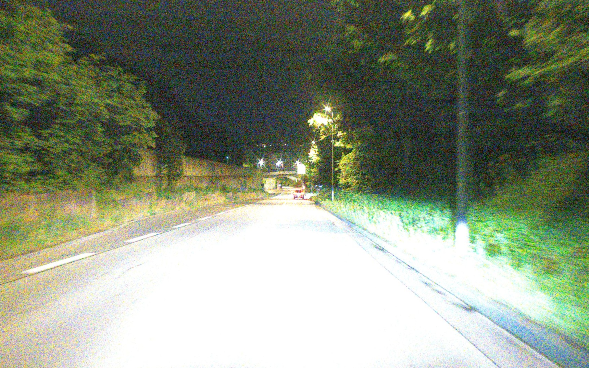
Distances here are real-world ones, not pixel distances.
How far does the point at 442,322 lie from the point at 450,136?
14234 millimetres

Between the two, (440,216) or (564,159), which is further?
(440,216)

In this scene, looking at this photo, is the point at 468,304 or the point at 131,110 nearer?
the point at 468,304

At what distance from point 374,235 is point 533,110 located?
6.02m

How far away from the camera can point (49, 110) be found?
60.5ft

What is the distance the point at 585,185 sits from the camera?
10385 mm

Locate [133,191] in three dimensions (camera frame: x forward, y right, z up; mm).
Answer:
(31165, -9018, -415)

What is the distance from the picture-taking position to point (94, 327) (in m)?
6.15

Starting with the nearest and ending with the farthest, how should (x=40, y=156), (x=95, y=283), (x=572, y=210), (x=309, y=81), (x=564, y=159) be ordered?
(x=95, y=283) → (x=572, y=210) → (x=564, y=159) → (x=40, y=156) → (x=309, y=81)

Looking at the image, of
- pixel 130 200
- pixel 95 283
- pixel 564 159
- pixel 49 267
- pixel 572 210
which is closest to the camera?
pixel 95 283

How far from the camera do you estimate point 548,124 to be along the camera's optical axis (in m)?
15.0

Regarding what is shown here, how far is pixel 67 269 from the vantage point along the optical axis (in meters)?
10.6

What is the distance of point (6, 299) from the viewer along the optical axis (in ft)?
25.4

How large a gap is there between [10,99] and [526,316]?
1622cm

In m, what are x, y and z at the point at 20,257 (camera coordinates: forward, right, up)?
(11.49, -5.61, -1.44)

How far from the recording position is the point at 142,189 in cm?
3396

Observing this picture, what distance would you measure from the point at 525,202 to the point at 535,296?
618 centimetres

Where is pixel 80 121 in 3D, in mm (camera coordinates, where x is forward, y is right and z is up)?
(20145, -7677, 2131)

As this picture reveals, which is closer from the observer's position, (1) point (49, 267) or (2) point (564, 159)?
(1) point (49, 267)

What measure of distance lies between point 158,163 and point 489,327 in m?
41.9

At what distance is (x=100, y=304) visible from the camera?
7.39 m

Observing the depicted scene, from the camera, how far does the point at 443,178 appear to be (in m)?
21.2

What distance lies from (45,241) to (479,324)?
10.8 metres
